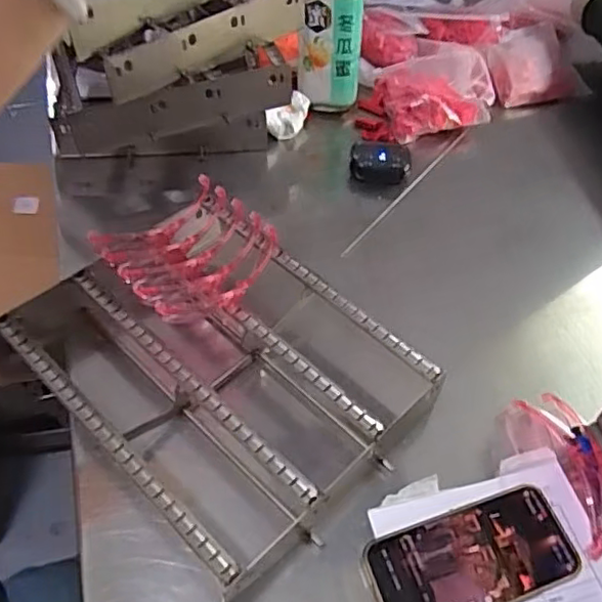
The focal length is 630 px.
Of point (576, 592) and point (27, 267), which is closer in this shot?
point (576, 592)

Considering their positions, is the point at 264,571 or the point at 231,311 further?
the point at 231,311

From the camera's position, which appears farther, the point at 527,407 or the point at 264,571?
the point at 527,407

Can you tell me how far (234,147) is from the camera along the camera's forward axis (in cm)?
78.6

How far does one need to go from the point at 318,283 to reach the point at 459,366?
0.657 feet

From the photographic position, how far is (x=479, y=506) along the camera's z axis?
507mm

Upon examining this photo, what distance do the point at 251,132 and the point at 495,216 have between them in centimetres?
30.8

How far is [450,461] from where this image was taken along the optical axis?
0.685 m

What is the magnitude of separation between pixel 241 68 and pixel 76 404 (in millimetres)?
422

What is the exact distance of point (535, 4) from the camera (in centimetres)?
96.8

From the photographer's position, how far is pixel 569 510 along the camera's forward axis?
0.516 metres

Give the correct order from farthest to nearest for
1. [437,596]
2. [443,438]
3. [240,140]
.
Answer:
[240,140]
[443,438]
[437,596]

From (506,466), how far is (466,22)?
0.629m

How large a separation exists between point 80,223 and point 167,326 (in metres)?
0.289

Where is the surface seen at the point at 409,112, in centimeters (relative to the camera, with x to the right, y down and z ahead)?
(14.1, -24.4, 80.5)

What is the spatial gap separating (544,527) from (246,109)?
535 mm

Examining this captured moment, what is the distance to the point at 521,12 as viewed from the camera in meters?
0.956

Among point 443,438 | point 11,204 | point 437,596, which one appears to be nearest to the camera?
point 437,596

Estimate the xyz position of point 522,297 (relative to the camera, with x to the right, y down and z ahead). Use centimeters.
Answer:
(24.4, -0.4, 68.6)

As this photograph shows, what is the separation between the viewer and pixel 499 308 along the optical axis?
68.7 centimetres

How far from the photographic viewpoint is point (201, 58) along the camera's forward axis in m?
0.684

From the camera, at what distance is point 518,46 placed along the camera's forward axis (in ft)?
2.938

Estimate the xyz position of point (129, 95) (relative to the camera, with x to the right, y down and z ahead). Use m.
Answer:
(-0.176, -0.213, 0.657)
